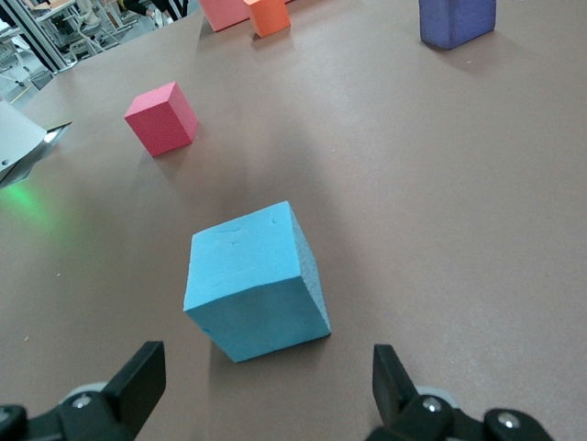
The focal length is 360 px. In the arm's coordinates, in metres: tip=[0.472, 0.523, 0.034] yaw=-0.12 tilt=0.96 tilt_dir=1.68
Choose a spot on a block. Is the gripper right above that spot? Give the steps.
Block: at (253, 291)
Going straight down, the gripper lands at: (300, 386)
Error right in the image ≈ -0.006 m
Error up in the image ≈ 0.025 m
Image right, in the arm's axes = (cos(yaw), sin(yaw)) = (cos(-0.12), sin(-0.12)) = (0.993, -0.120)
Image up, in the arm's axes = (-sin(yaw), cos(yaw)) = (0.120, 0.993)
Move = error right · image right + error up · image up = -0.006 · (0.993, -0.120) + 0.025 · (0.120, 0.993) = (-0.003, 0.026) m
New position = tip + move = (0.472, 0.523) + (-0.003, 0.026) = (0.469, 0.549) m
Distance to move = √((-0.003)² + 0.026²) = 0.026 m
Lined up (within 0.02 m)? 0.026 ≥ 0.02, so no
